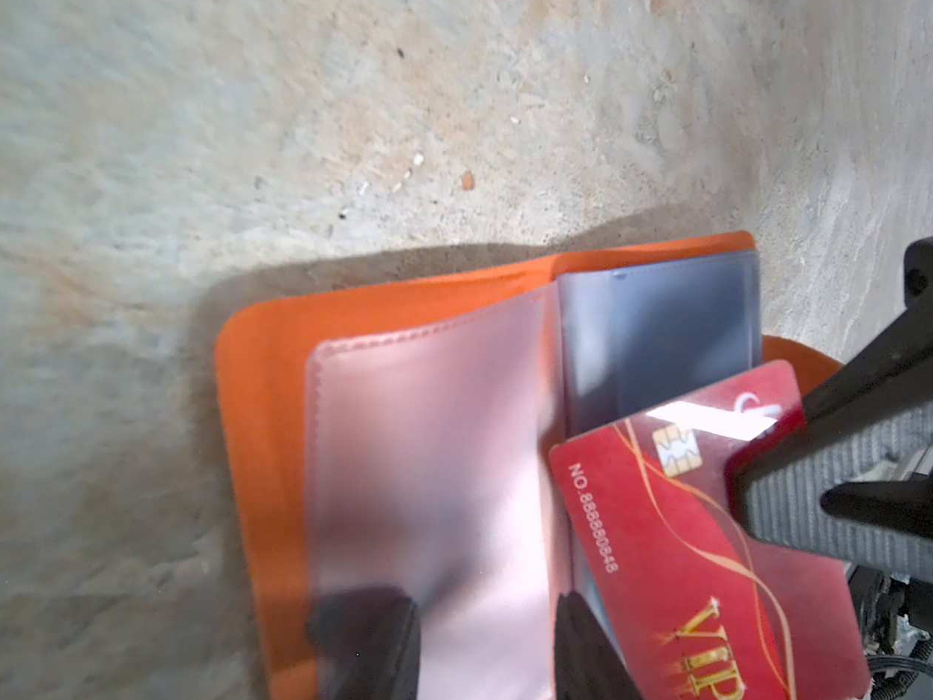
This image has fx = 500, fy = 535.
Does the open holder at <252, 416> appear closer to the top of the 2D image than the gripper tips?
yep

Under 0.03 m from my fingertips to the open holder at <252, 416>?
nope

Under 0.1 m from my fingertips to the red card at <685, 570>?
yep

